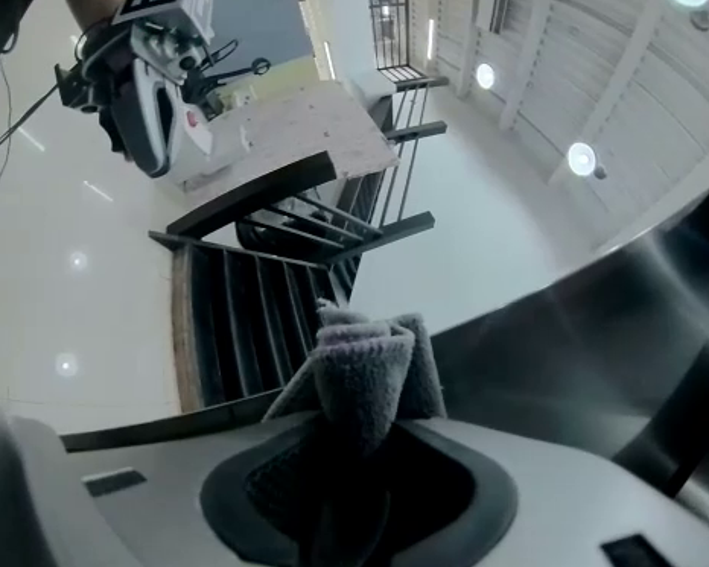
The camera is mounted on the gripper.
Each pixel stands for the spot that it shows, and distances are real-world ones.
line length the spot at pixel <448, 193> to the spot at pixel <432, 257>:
1.161 metres.
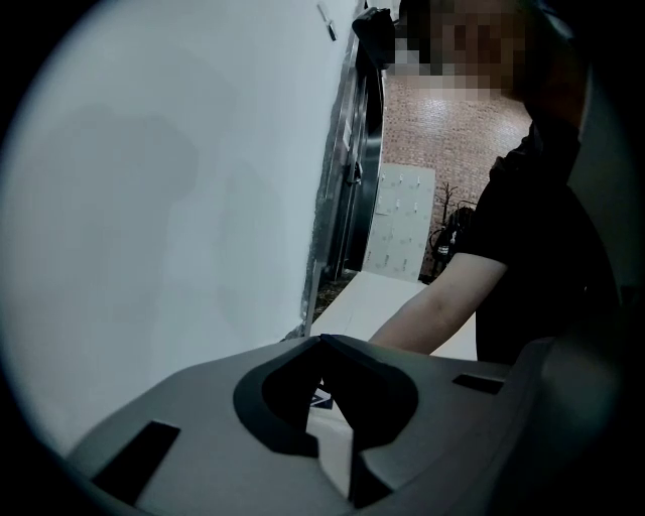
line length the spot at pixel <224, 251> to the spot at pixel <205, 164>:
0.139 metres.
